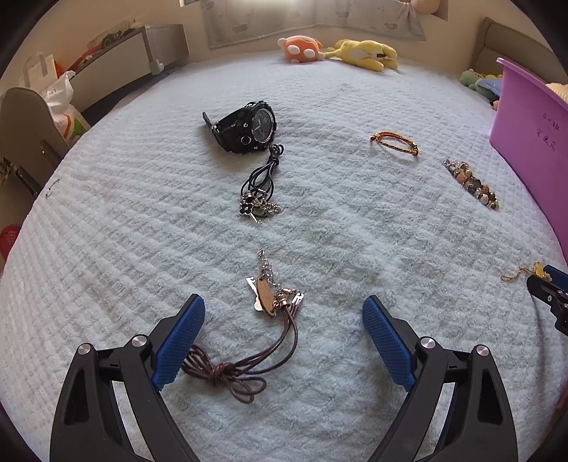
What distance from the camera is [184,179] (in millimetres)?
191

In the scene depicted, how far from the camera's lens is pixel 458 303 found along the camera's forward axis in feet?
0.348

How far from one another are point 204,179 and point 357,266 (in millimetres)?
152

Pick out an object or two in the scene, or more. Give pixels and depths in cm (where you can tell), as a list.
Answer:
- pale blue blanket (355, 231): 14.4 cm
- orange braided bracelet (394, 142)
- bedside shelf (117, 57)
- black watch (249, 130): 19.4 cm
- black cord necklace (263, 181)
- brown cord necklace (273, 302)

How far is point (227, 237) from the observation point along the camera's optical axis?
14.9cm

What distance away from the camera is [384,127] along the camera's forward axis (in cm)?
23.3

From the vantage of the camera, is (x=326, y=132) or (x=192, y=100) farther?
(x=192, y=100)

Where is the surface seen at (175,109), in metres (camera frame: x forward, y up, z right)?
(0.326, 0.245, -0.208)

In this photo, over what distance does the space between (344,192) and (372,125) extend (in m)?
0.145

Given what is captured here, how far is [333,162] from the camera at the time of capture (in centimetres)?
19.1

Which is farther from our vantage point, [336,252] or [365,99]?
[365,99]

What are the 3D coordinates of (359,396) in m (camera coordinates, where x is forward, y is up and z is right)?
(0.085, -0.081, 0.038)

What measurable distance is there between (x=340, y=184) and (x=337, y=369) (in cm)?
13.7

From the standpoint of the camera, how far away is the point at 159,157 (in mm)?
224

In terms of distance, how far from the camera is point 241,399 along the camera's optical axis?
8.8 centimetres

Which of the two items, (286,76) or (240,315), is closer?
(240,315)

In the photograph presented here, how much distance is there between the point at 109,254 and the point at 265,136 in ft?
0.633

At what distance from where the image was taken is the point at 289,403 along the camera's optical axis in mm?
86
